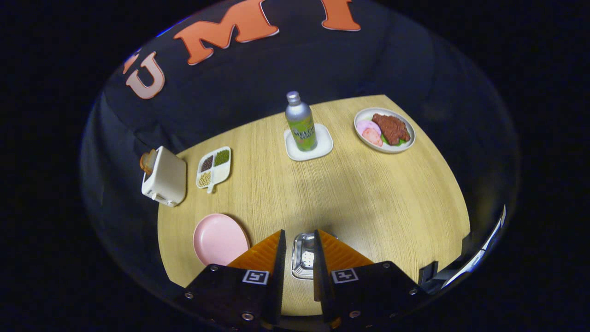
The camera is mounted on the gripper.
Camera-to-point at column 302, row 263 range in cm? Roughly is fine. Approximately 26 cm.
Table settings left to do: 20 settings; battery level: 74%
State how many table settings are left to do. 20 settings
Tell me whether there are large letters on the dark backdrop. Yes, there are large letters on the dark backdrop.
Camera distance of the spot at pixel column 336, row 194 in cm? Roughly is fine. 35 cm from the camera.
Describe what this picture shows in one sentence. A fisheye view from above a gripper shows a wooden table with a green and silver bottle, a pink plate, a plate of food, a white toaster-like object and a small sectioned dish.
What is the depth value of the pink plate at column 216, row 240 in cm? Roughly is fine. I'd estimate 34 cm.
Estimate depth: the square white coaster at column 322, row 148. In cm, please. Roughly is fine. About 42 cm.
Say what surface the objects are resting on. They are on a light wooden tabletop.
